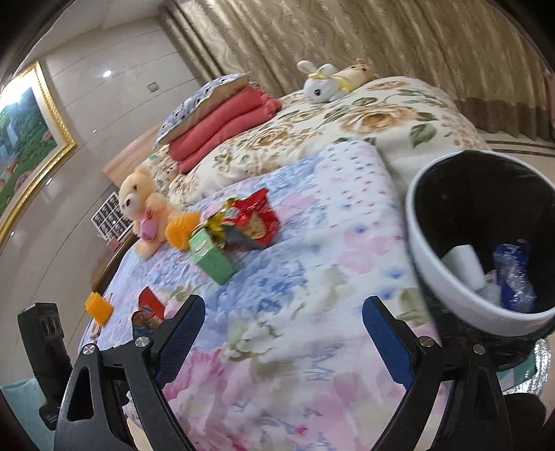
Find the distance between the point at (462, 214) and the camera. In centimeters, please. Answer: 18.9
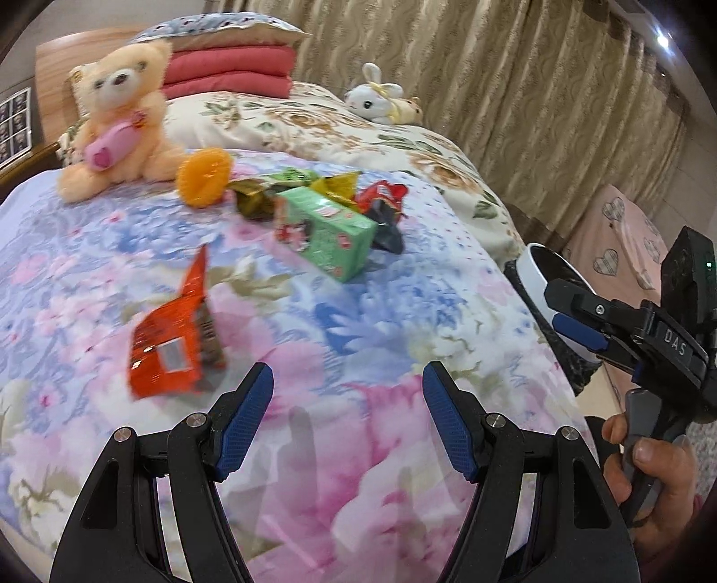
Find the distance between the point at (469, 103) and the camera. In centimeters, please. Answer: 118.8
